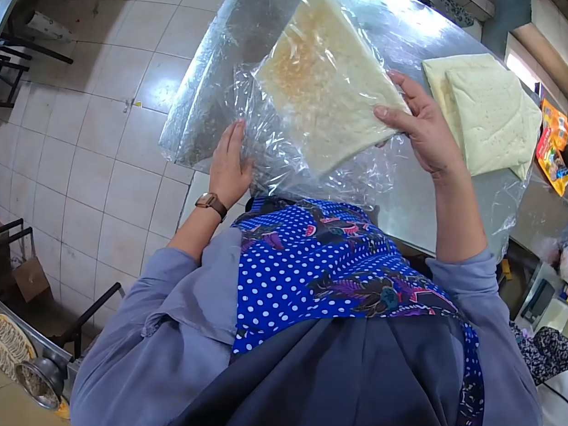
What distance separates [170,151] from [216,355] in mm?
496

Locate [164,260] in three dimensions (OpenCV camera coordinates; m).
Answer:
(-0.182, 0.070, 0.397)

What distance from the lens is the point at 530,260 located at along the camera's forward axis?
0.785 metres

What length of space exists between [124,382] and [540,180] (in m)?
1.123

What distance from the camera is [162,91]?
4.048ft

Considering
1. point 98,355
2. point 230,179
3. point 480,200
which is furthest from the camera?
point 480,200

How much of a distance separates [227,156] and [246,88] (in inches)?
6.48

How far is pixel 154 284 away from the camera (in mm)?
353

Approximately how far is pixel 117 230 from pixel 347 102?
148.8 cm

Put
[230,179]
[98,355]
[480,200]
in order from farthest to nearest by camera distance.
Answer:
1. [480,200]
2. [230,179]
3. [98,355]

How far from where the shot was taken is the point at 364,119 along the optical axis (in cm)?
32.6

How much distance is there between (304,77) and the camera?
406 mm

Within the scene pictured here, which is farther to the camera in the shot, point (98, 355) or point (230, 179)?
point (230, 179)

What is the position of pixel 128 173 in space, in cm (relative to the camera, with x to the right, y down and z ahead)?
(-81.1, -21.4, 129.5)

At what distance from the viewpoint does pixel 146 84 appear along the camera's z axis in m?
1.208

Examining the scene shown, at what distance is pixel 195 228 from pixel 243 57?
352mm

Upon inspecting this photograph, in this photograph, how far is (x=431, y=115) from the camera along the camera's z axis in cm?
27.3

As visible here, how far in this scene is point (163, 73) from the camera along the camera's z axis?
4.024 ft

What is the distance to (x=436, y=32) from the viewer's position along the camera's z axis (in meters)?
0.516

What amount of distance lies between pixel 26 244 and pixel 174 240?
182.3 centimetres

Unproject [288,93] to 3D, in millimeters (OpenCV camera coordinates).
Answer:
(7, -208, 459)

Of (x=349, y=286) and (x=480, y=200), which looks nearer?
(x=349, y=286)

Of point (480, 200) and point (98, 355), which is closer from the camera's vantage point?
point (98, 355)
